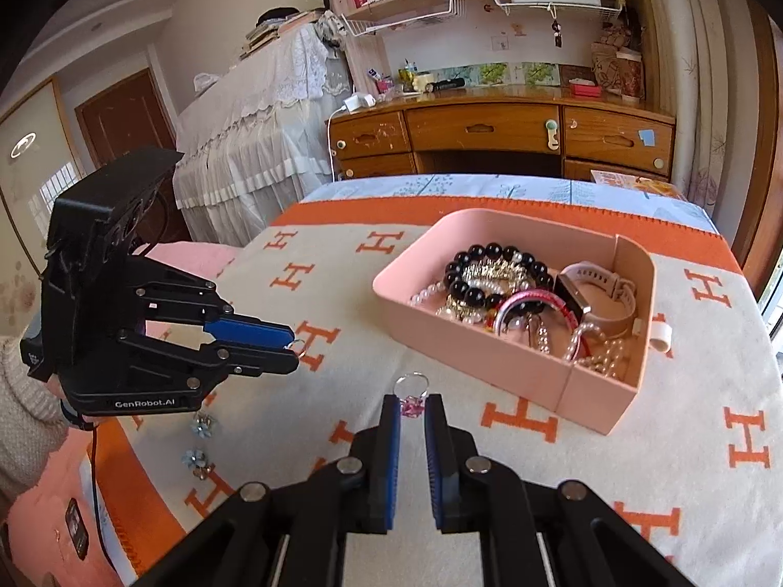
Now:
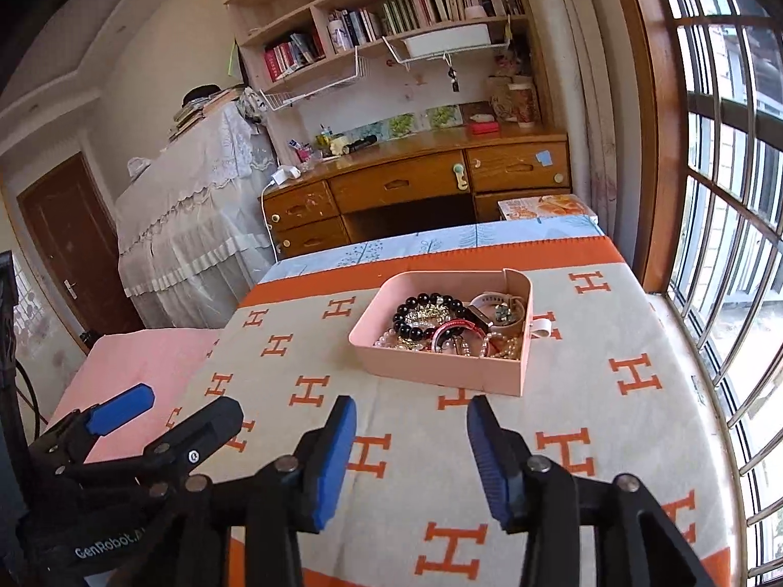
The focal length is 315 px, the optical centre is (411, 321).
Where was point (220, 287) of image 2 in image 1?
[272, 209]
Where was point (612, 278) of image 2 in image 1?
[732, 291]
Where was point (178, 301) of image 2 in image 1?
[227, 217]
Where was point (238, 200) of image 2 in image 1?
[303, 122]
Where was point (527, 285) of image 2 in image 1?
[649, 266]
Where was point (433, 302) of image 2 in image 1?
[507, 258]
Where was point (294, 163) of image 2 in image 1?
[371, 92]
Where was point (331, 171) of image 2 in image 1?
[409, 103]
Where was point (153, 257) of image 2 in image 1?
[208, 171]
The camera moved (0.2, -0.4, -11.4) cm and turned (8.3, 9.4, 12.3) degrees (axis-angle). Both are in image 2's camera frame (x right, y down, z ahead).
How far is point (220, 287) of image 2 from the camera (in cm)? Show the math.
In image 1: (272, 209)
Lens distortion: too large to triangulate
Depth ≈ 136.3 cm
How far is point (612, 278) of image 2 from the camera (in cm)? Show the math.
In image 1: (732, 291)
Lens distortion: too large to triangulate
Depth ≈ 34.5 cm
